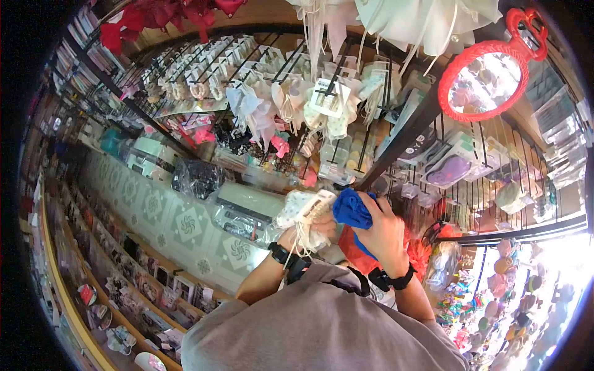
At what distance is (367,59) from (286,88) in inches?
10.14

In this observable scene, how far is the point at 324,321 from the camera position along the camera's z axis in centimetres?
25.2

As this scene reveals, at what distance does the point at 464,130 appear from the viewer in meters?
0.354

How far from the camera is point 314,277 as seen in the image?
48.1cm

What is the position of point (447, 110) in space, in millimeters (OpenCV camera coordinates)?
(213, -125, 220)

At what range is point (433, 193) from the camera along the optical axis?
0.653m

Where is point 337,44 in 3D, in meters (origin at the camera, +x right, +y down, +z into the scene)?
(0.051, -0.277, 0.278)

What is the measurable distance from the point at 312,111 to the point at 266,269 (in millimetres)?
385

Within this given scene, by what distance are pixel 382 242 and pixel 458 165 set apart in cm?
33.4

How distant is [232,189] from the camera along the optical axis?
2.881 ft

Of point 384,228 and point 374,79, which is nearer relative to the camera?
point 384,228

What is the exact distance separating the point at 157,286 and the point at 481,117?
160.0cm

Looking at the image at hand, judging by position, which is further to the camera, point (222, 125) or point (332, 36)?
point (222, 125)

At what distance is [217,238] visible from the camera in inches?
53.91

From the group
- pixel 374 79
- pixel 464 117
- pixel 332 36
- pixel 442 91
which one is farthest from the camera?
pixel 374 79

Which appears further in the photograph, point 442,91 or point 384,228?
point 384,228

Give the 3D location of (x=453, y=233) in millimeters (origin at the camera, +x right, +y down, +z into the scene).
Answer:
(1012, 299, 1048)

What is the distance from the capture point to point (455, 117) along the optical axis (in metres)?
0.235

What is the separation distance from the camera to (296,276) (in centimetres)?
41.3

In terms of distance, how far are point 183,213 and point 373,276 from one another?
163.5cm

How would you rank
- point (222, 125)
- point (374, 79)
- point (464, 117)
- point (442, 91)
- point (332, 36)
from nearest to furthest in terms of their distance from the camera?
point (442, 91)
point (464, 117)
point (332, 36)
point (374, 79)
point (222, 125)

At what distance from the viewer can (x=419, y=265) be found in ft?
3.706

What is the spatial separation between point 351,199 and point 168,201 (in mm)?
1741
